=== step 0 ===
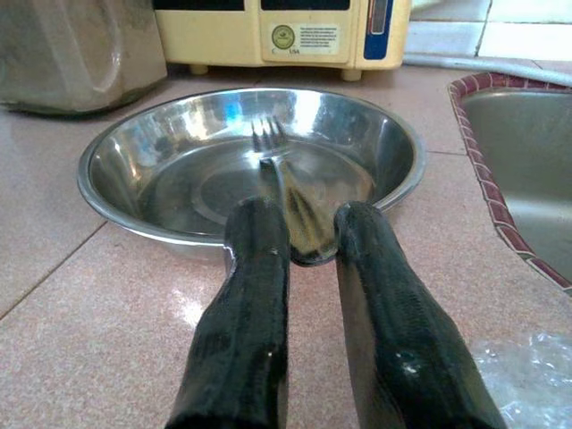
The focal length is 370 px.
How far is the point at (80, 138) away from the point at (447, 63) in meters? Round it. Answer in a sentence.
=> distance from the point at (80, 138) to the point at (447, 63) is roughly 0.35 m
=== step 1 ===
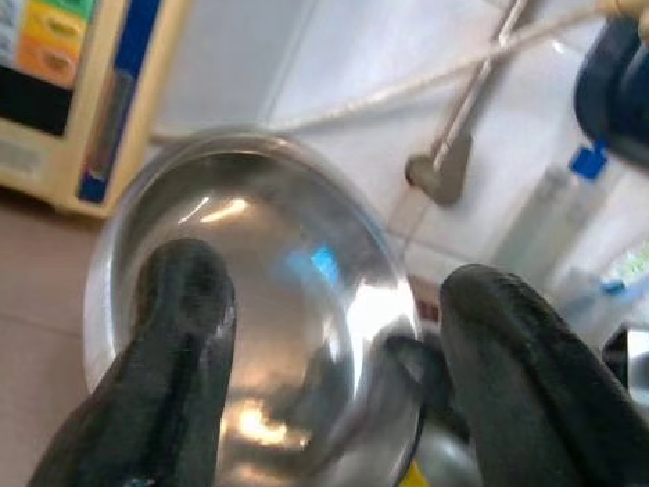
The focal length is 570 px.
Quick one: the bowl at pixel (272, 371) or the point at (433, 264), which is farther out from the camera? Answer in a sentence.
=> Between the point at (433, 264) and the bowl at pixel (272, 371), the greater distance from the camera belongs to the point at (433, 264).
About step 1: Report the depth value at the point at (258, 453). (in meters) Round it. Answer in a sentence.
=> The point at (258, 453) lies at roughly 0.22 m from the camera.
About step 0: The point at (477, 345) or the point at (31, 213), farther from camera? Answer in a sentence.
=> Comparing how far the point at (477, 345) and the point at (31, 213) are from the camera, the farther is the point at (31, 213).
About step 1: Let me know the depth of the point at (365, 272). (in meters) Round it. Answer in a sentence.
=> The camera sees the point at (365, 272) at a depth of 0.28 m.
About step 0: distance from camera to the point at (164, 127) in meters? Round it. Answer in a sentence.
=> From the lens, the point at (164, 127) is about 0.23 m away.
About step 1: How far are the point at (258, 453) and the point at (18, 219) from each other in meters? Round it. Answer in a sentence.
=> The segment joining the point at (258, 453) and the point at (18, 219) has a length of 0.24 m.
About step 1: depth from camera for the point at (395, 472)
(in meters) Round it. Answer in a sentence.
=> From the lens, the point at (395, 472) is about 0.23 m away.
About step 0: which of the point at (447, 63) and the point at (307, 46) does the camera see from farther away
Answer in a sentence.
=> In terms of distance to the camera, between the point at (447, 63) and the point at (307, 46) the larger belongs to the point at (447, 63).
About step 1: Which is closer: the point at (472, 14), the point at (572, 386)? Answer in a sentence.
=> The nearer to the camera, of the point at (472, 14) and the point at (572, 386), is the point at (572, 386).
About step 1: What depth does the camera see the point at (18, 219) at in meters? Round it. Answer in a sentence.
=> The point at (18, 219) has a depth from the camera of 0.36 m.
